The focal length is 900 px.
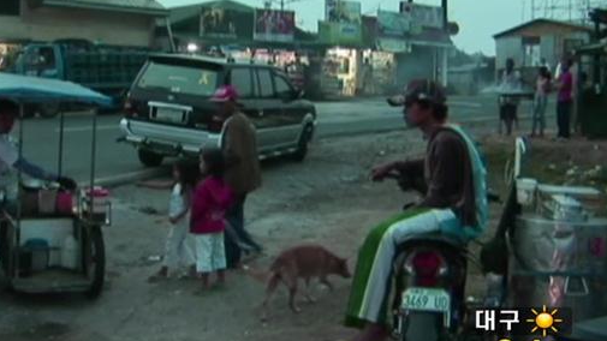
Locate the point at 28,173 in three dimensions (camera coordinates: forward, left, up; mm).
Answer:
(6752, 2112, -25)

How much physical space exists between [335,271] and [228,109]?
2060 mm

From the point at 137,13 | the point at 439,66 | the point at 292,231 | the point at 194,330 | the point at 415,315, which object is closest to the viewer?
the point at 415,315

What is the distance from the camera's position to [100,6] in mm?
31744

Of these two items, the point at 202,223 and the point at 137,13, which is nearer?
the point at 202,223

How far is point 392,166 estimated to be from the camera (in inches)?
219

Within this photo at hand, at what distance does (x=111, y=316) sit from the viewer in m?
6.21

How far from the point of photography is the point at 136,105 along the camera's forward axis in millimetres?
12808

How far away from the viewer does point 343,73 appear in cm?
4235

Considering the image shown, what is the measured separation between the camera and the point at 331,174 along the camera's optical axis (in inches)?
577

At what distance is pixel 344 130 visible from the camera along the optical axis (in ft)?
75.6

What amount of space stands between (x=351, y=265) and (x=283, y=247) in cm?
100

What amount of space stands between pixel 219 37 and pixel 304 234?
26.5 m

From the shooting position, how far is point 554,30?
29.0 metres

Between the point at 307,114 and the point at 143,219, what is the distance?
21.2 ft

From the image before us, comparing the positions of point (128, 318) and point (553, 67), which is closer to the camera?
point (128, 318)

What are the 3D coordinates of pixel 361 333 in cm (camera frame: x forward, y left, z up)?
(530, -33, -95)

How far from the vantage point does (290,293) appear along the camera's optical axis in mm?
6464

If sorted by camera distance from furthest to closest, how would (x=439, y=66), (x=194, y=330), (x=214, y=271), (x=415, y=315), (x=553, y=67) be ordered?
1. (x=553, y=67)
2. (x=439, y=66)
3. (x=214, y=271)
4. (x=194, y=330)
5. (x=415, y=315)

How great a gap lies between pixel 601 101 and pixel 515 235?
46.8 feet

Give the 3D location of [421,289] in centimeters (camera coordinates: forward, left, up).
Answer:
(455, -59, -60)

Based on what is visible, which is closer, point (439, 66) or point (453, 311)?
point (453, 311)

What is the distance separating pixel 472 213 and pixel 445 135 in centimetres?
45
